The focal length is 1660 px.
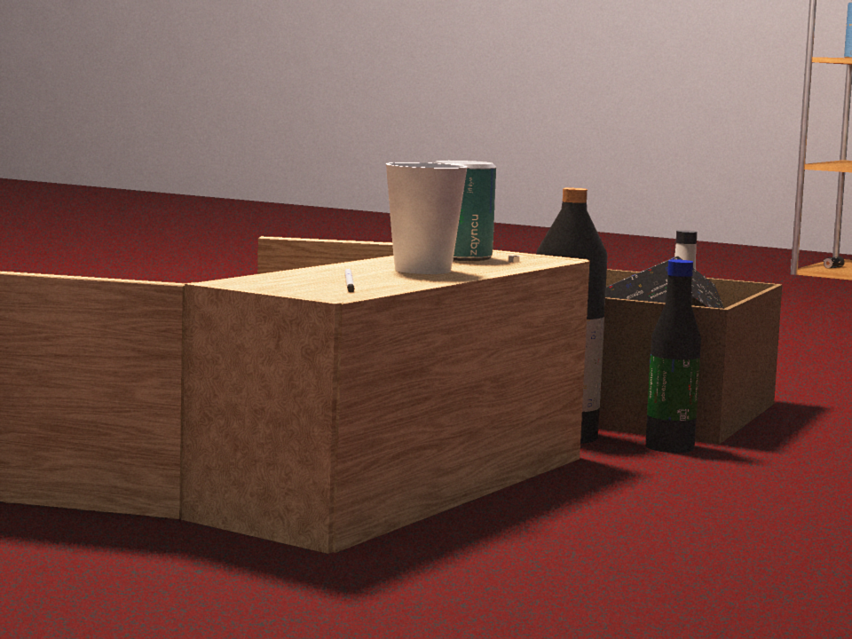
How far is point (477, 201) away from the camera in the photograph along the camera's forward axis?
1880 millimetres

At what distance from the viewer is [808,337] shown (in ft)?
9.685

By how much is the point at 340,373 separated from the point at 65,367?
0.301 meters

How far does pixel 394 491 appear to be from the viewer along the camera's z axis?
64.32 inches

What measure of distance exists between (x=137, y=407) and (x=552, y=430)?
507mm

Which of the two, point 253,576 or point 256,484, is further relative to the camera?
point 256,484

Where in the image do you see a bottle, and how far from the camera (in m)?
(674, 367), 2.003 m

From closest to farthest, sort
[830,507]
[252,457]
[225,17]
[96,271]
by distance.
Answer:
[252,457] < [830,507] < [96,271] < [225,17]

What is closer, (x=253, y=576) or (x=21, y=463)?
(x=253, y=576)

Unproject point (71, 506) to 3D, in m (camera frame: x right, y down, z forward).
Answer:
(-0.356, 0.187, 1.667)

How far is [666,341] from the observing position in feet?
6.568

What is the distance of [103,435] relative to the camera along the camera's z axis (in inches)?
64.89

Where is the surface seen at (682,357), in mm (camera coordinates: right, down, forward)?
(308, 45, 2001)

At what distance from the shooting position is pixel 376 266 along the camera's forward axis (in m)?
1.810

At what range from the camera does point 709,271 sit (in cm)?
389.7

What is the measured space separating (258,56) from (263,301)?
384.2 cm

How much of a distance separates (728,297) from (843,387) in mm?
278

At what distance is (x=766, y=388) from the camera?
2288mm
